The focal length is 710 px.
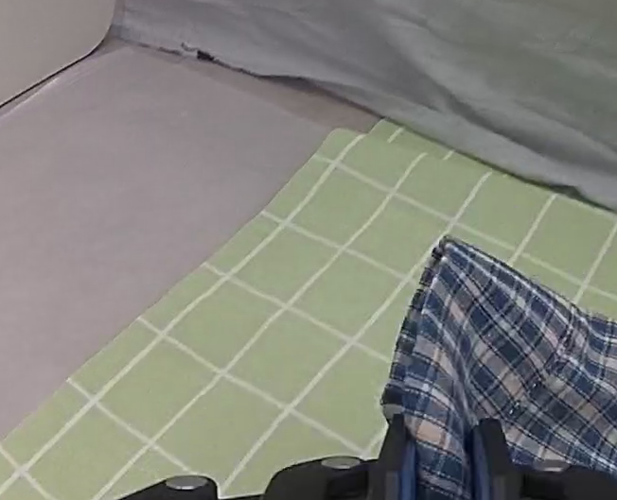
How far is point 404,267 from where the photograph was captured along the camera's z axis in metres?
0.344

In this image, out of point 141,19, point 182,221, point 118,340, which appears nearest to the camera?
point 118,340

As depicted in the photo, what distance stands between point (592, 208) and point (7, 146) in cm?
38.2

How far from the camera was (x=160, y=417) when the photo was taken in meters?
0.292

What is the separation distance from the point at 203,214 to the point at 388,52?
0.156 meters

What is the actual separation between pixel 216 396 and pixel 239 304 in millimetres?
54

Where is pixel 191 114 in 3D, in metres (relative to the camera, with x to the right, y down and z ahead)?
(-0.080, -0.090, 0.468)

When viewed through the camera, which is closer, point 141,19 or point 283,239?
point 283,239

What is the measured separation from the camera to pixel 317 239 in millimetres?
364

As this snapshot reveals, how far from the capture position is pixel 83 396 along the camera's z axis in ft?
0.992

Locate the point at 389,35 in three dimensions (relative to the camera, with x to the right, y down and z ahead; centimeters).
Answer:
(4.8, -13.5, 43.0)

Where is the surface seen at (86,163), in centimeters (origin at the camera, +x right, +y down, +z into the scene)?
(-14.3, -5.4, 43.5)

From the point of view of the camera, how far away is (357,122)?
1.459 ft

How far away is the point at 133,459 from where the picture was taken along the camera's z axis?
0.277 metres

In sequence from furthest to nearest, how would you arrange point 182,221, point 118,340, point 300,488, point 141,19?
1. point 141,19
2. point 182,221
3. point 118,340
4. point 300,488

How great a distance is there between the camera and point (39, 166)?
0.438 m

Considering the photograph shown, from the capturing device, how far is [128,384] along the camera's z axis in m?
0.305

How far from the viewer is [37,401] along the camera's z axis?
0.301 meters

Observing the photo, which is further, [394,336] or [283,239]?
[283,239]

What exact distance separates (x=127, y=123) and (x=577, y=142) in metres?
0.292

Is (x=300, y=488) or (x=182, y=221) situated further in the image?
(x=182, y=221)

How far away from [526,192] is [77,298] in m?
0.244

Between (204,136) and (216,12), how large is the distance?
137 mm
